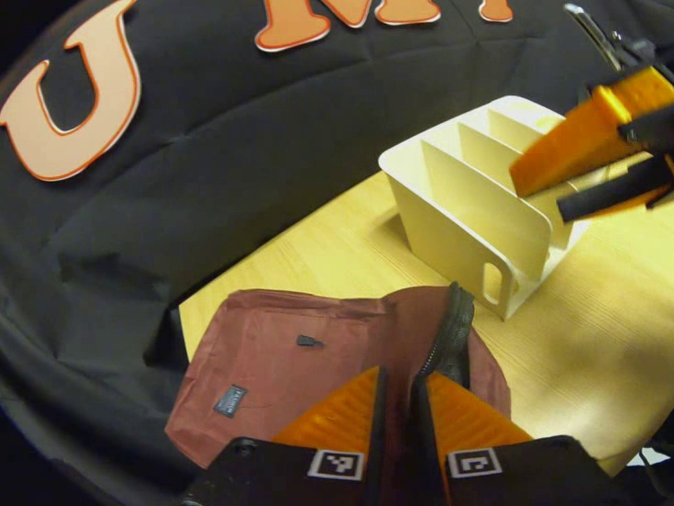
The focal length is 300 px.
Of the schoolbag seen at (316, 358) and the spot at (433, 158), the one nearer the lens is the schoolbag seen at (316, 358).
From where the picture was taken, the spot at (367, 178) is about 66.4 cm away.
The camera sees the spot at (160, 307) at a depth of 58.3 cm.
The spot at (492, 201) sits 33.3 cm from the camera.
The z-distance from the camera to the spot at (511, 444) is 6.2 cm.
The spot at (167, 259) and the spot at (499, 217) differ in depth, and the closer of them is the spot at (499, 217).
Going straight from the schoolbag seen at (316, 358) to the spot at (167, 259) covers 40.2 cm.
